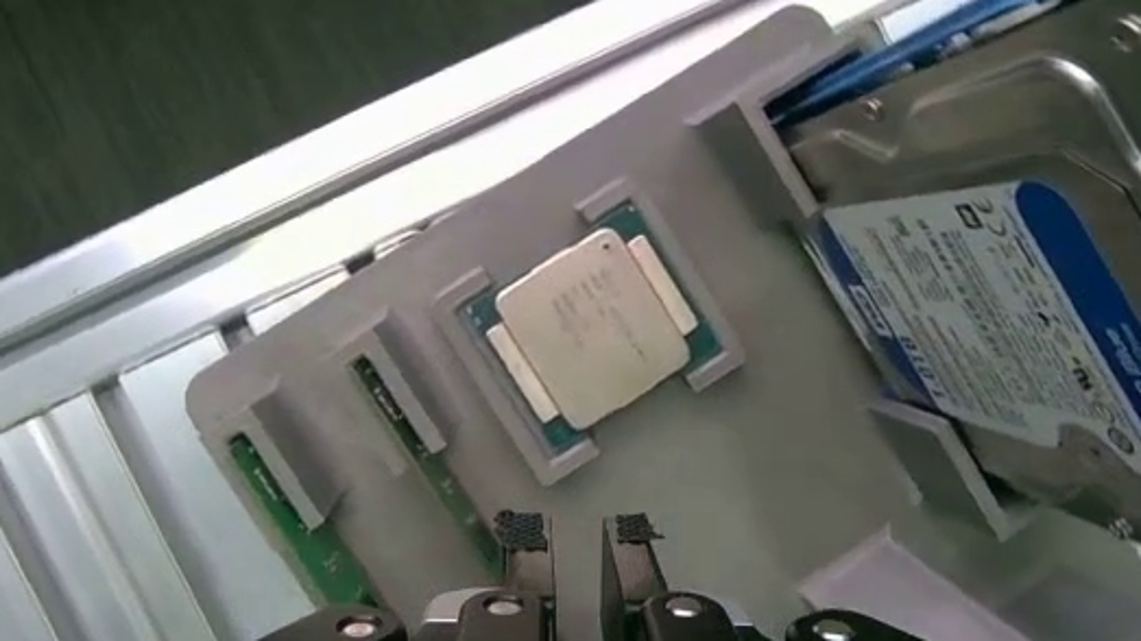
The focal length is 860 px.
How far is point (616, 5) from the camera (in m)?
0.244
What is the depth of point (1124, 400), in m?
0.137
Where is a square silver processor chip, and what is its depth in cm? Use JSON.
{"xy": [590, 321], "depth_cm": 22.4}
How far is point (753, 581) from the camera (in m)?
0.242
